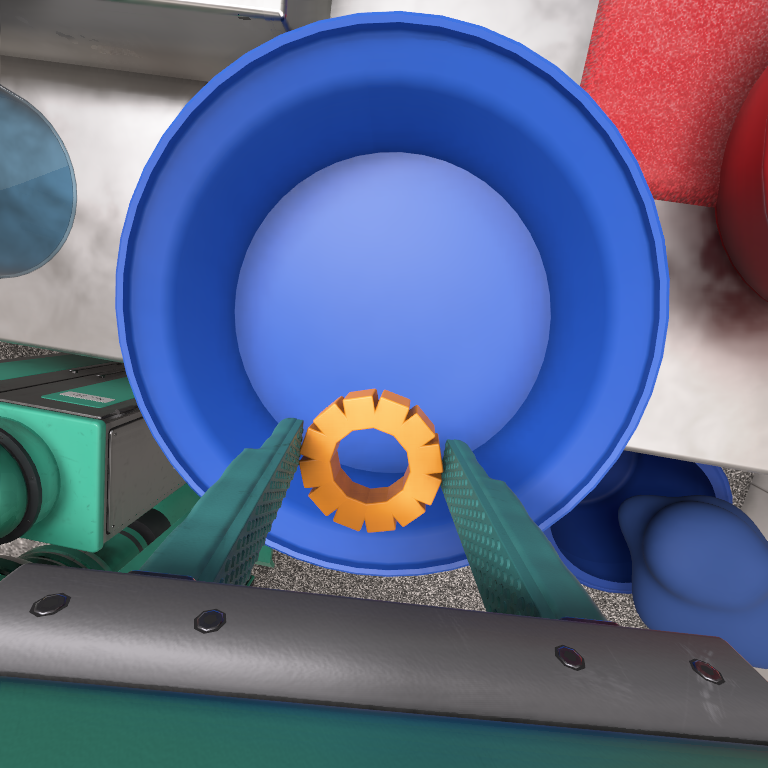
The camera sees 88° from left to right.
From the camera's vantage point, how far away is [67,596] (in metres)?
0.06

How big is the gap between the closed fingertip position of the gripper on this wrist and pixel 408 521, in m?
0.04

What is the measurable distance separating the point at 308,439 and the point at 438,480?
6.6 centimetres

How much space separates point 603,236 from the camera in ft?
0.94

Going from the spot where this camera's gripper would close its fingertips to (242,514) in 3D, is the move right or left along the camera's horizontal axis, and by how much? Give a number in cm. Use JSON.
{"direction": "left", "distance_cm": 3.4}

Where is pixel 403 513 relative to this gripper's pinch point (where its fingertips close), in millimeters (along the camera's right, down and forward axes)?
(15, 30, -8)

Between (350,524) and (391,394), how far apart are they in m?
0.07

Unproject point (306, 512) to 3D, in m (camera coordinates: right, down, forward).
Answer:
(-0.069, 0.114, 0.354)

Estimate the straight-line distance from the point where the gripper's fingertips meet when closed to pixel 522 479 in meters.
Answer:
0.18

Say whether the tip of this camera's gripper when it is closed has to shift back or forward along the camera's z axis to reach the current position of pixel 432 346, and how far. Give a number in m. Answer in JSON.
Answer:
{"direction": "forward", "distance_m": 0.185}

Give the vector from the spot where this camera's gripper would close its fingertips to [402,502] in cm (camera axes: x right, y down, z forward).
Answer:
(1.5, 2.4, -0.9)

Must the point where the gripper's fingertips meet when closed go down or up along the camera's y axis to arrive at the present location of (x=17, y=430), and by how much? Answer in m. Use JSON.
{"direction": "down", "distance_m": 0.029}

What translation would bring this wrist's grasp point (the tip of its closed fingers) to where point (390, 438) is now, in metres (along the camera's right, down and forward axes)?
(0.012, 0.022, 0.207)

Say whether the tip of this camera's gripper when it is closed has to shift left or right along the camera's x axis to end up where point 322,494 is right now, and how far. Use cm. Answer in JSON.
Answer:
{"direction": "left", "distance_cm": 2.5}

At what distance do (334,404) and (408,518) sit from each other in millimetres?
68

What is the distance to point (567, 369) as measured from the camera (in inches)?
13.64

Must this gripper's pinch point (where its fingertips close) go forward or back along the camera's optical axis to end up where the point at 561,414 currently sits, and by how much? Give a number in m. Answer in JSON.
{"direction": "forward", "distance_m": 0.132}

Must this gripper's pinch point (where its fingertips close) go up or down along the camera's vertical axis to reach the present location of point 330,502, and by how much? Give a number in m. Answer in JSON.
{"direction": "down", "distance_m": 0.025}

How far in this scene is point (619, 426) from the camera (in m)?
0.29

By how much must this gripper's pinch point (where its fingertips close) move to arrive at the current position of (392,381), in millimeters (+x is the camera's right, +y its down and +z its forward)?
(14, -37, 195)
